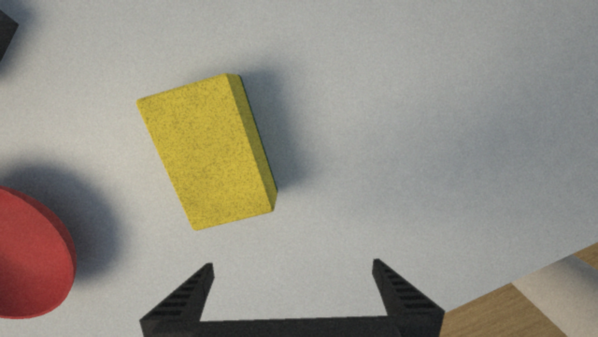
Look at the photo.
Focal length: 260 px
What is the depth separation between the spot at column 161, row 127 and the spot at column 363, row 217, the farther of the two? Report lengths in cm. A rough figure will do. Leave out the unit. 6
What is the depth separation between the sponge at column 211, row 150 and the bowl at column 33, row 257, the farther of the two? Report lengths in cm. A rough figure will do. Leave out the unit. 7
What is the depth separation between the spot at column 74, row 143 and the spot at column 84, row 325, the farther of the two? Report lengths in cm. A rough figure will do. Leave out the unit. 6
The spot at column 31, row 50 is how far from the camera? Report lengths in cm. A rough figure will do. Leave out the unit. 21
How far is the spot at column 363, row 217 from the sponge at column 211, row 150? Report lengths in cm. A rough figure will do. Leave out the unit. 15
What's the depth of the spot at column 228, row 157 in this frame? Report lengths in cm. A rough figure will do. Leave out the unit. 19
